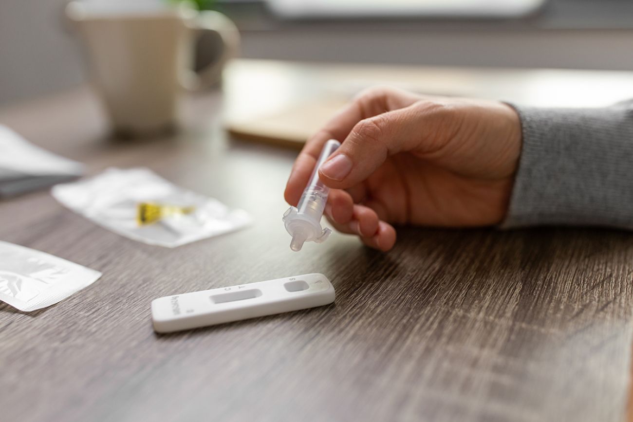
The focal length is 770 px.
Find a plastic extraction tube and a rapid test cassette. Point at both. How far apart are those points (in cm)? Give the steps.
Plastic extraction tube: pixel (310, 206), depth ≈ 31.3 cm
Rapid test cassette: pixel (241, 302), depth ≈ 28.7 cm
Difference across the image ≈ 4.4 cm
Depth difference = 31.3 - 28.7 = 2.6 cm
Distance = √(difference across the image² + depth difference²) = √(4.4² + 2.6²) = 5.1 cm
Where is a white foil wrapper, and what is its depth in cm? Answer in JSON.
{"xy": [148, 187], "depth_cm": 41.4}
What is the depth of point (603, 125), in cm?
35.3
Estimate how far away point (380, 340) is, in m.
0.271
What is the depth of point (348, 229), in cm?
34.6
